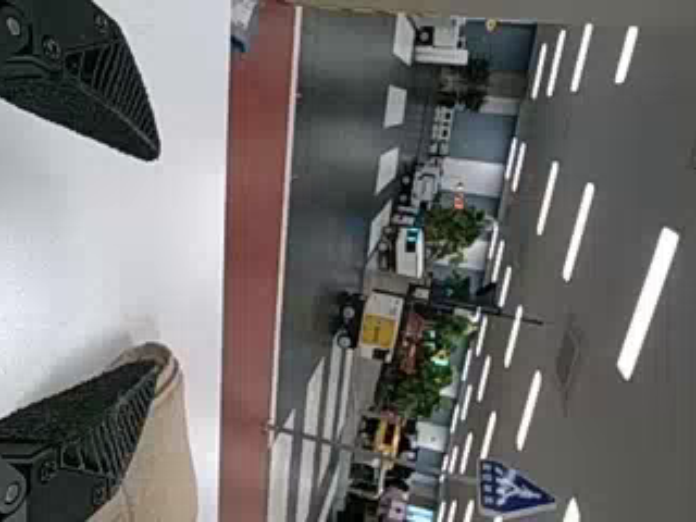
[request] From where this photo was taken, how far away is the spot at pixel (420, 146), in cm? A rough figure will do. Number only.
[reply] 1197
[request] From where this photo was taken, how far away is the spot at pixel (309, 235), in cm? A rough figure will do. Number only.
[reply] 389
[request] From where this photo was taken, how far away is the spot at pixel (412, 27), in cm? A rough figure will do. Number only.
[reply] 743
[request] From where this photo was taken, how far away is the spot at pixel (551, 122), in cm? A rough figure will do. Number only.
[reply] 903
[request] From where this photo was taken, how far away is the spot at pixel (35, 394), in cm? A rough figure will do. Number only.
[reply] 26
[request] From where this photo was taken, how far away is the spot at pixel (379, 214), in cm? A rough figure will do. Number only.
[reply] 737
